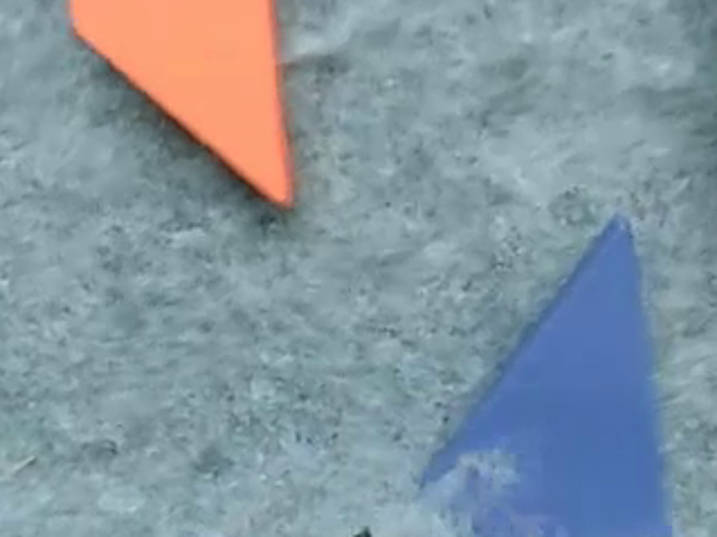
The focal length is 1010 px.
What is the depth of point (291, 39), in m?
0.14
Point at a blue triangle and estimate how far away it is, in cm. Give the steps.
Position in the image: (567, 412)
Edge pixels: (426, 469), (658, 443)
Size in the image = sqrt((658 - 426)^2 + (469 - 443)^2) = 233 px
Actual size: about 3.2 cm
Depth = focal length * actual size / size in the image = 1010 * 3.2 / 233 = 13.9 cm
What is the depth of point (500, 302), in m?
0.14
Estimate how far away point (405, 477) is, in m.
0.15
